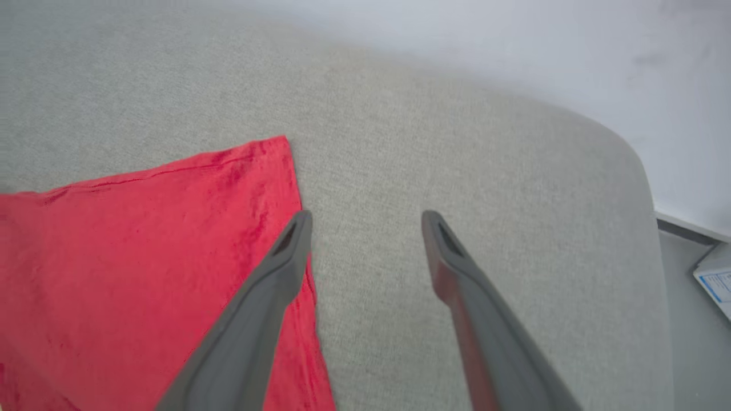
Input: does the garment at column 143, row 245 exceed 50 cm in distance from the camera
Format: JSON
Output: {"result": false}
Input: Is the point at column 160, row 314 out past 40 cm from the camera? Format: JSON
Output: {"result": false}
Input: Which of the point at column 382, row 345 and the point at column 286, row 180 is the camera farther from? Format: JSON
Output: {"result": "point at column 286, row 180"}
Input: Could you check if the point at column 124, row 278 is closer to the camera than 40 cm? Format: JSON
Output: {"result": true}
Input: What's the camera's distance to the point at column 365, row 260? (in centimetres) Format: JSON
Output: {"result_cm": 23.4}
Input: What's the camera's distance to the point at column 400, row 175? (in centimetres) Format: JSON
Output: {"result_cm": 27.0}
Input: What distance is the point at column 370, row 193 from the camera at? (in centimetres) Format: JSON
Output: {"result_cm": 25.9}
Input: Give the 3D distance separating the point at column 286, row 180 and the garment at column 143, row 245. (in centimetres) Format: JSON
Output: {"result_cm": 12.7}
